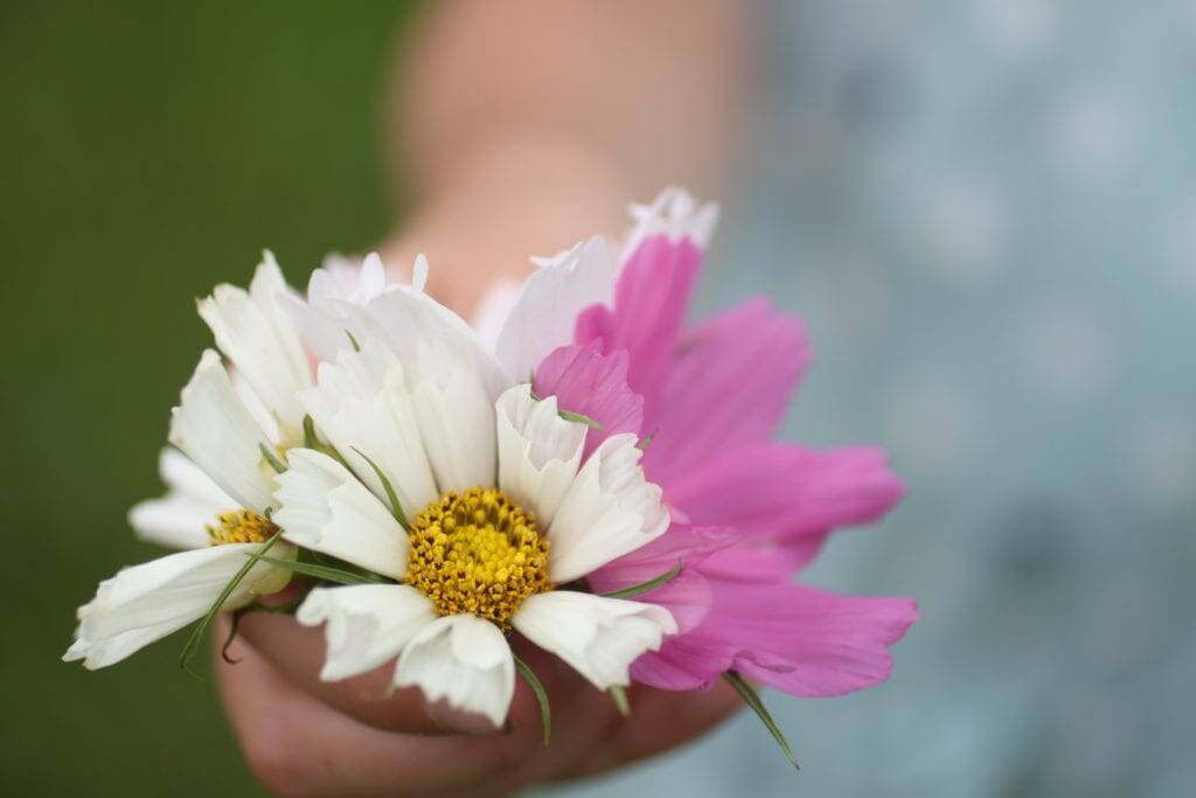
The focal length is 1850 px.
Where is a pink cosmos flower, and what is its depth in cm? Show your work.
Location: (728, 472)
Edges: (634, 207), (816, 695)
Size in pixels = √((816 - 634)² + (695 - 207)²) = 521 px
Actual size ≈ 8.5 cm
Depth = focal length · actual size / size in pixels = 1850 · 8.5 / 521 = 30.2 cm
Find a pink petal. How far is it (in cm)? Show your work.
Location: (785, 640)
Edges: (634, 664), (916, 618)
Size in pixels = √((916 - 634)² + (664 - 618)²) = 286 px
Actual size ≈ 4.4 cm
Depth = focal length · actual size / size in pixels = 1850 · 4.4 / 286 = 28.5 cm
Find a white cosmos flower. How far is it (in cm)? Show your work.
Location: (459, 509)
Edges: (312, 298), (596, 686)
Size in pixels = √((596 - 312)² + (686 - 298)²) = 481 px
Actual size ≈ 7.0 cm
Depth = focal length · actual size / size in pixels = 1850 · 7.0 / 481 = 26.9 cm
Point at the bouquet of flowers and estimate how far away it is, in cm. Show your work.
Location: (507, 483)
Edges: (160, 464), (896, 500)
Size in pixels = √((896 - 160)² + (500 - 464)²) = 737 px
Actual size ≈ 10.9 cm
Depth = focal length · actual size / size in pixels = 1850 · 10.9 / 737 = 27.4 cm
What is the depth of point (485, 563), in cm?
26.8
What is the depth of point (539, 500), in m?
0.275
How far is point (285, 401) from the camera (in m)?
0.286
